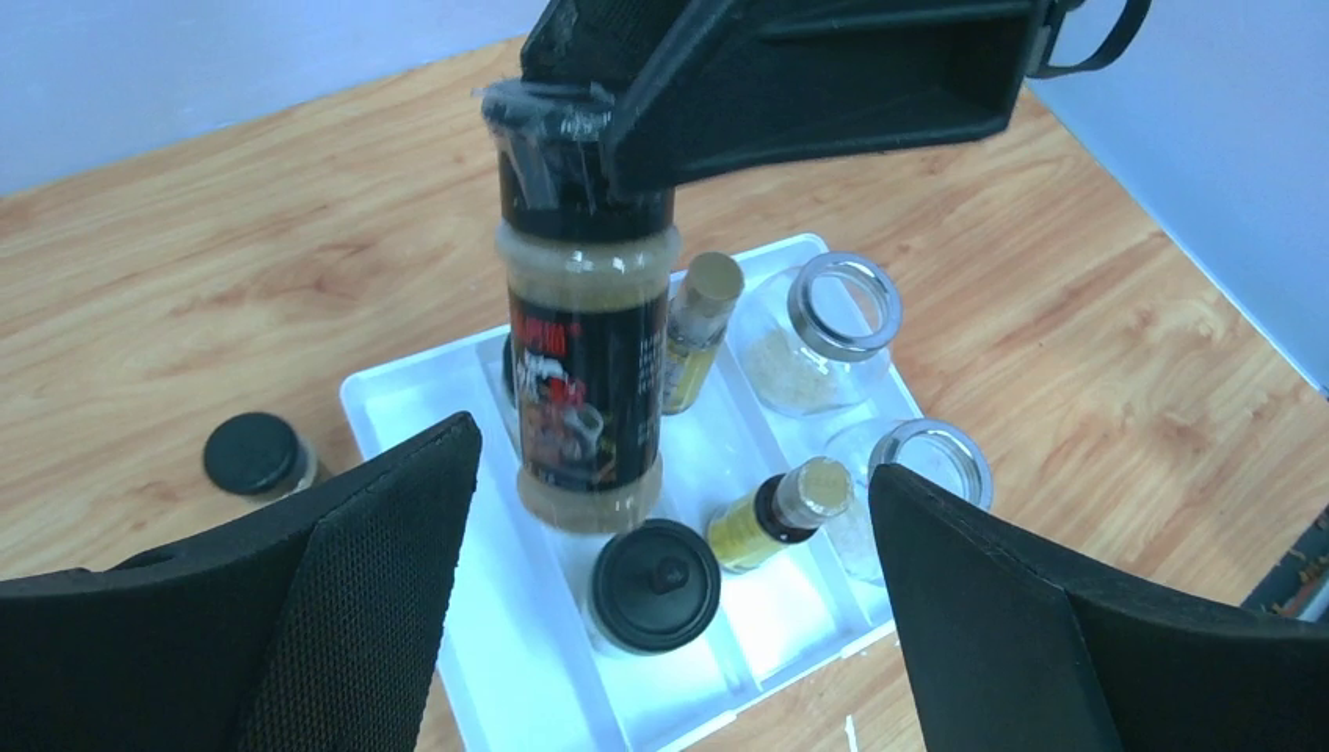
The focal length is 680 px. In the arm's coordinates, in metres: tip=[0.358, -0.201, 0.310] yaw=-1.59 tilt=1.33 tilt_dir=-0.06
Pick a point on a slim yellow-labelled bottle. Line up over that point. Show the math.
Slim yellow-labelled bottle: at (778, 516)
Spot straight below the gripper: (656, 500)
Offset right in the image ≈ 0.080 m
Offset up in the image ≈ 0.040 m, ignoring height (the point only appears below the landing spot because of the viewpoint)
Image right, in the arm's axes = (cos(yaw), sin(yaw)) = (cos(-1.59), sin(-1.59)) = (-0.019, -1.000)
Image up, in the arm's axes = (-sin(yaw), cos(yaw)) = (1.000, -0.019)
Move = offset right * image right + offset up * image up = 0.080 * (-0.019, -1.000) + 0.040 * (1.000, -0.019) = (0.038, -0.081) m
Goal = tip + move = (0.358, -0.201) + (0.038, -0.081) = (0.396, -0.282) m
Distance to move = sqrt(0.038^2 + (-0.081)^2) = 0.089 m
Lined up before moving (within 0.02 m)? 0.089 >= 0.02, so no
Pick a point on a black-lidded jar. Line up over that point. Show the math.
Black-lidded jar: at (588, 243)
Spot straight below the gripper: (656, 500)
Offset right in the image ≈ -0.023 m
Offset up in the image ≈ 0.035 m
Image right, in the arm's axes = (cos(yaw), sin(yaw)) = (cos(-1.59), sin(-1.59)) = (-0.019, -1.000)
Image up, in the arm's axes = (-sin(yaw), cos(yaw)) = (1.000, -0.019)
Move = offset right * image right + offset up * image up = -0.023 * (-0.019, -1.000) + 0.035 * (1.000, -0.019) = (0.035, 0.022) m
Goal = tip + move = (0.358, -0.201) + (0.035, 0.022) = (0.393, -0.179) m
Distance to move = sqrt(0.035^2 + 0.022^2) = 0.041 m
Lined up before moving (within 0.02 m)? 0.041 >= 0.02, so no
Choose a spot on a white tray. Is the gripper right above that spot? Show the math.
White tray: at (541, 696)
Spot straight below the gripper: (656, 500)
Offset right in the image ≈ -0.029 m
Offset up in the image ≈ -0.044 m
Image right, in the arm's axes = (cos(yaw), sin(yaw)) = (cos(-1.59), sin(-1.59)) = (-0.019, -1.000)
Image up, in the arm's axes = (-sin(yaw), cos(yaw)) = (1.000, -0.019)
Move = offset right * image right + offset up * image up = -0.029 * (-0.019, -1.000) + (-0.044) * (1.000, -0.019) = (-0.043, 0.030) m
Goal = tip + move = (0.358, -0.201) + (-0.043, 0.030) = (0.315, -0.171) m
Distance to move = sqrt((-0.043)^2 + 0.030^2) = 0.052 m
Lined up (within 0.02 m)? 0.052 >= 0.02, so no
